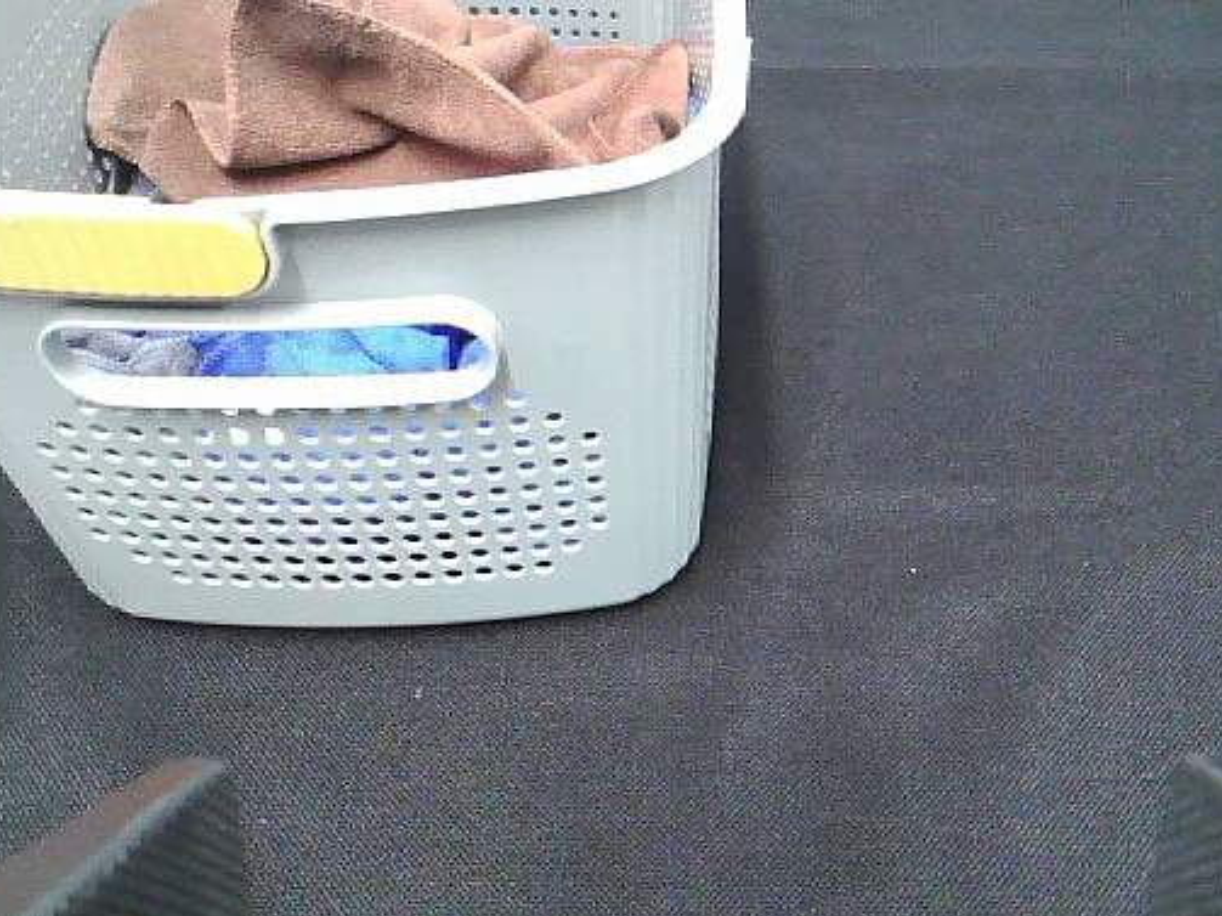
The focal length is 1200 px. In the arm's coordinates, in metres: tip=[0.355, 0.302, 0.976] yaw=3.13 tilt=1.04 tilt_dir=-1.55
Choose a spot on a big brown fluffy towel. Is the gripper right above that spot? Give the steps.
Big brown fluffy towel: at (389, 98)
Spot straight below the gripper: below the picture
Offset right in the picture ≈ -0.124 m
Offset up in the picture ≈ 0.364 m
Picture right, in the arm's axes = (cos(yaw), sin(yaw)) = (cos(3.13), sin(3.13)) = (-1.000, 0.012)
Picture up, in the arm's axes = (-sin(yaw), cos(yaw)) = (-0.012, -1.000)
Move = offset right × picture right + offset up × picture up = -0.124 × (-1.000, 0.012) + 0.364 × (-0.012, -1.000) = (0.120, -0.365) m
Goal = tip + move = (0.355, 0.302) + (0.120, -0.365) = (0.475, -0.063) m
Distance to move = √(0.120² + (-0.365)²) = 0.384 m
Lined up (within 0.02 m)? 0.384 ≥ 0.02, so no
